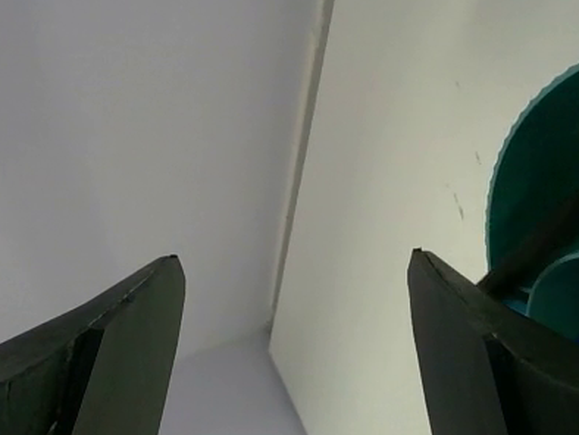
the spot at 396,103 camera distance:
402 millimeters
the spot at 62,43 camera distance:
419 millimeters
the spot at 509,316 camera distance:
99 millimeters
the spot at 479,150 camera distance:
332 millimeters
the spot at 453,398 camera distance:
105 millimeters
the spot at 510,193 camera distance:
184 millimeters
